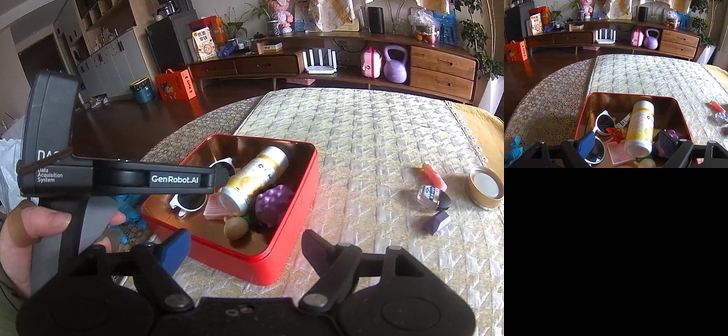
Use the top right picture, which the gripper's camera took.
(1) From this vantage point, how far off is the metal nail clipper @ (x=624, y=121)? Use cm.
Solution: 26.1 centimetres
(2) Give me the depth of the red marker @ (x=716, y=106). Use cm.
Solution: 34.2 centimetres
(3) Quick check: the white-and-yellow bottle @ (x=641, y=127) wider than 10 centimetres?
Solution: no
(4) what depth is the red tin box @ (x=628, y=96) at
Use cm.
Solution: 26.6 centimetres
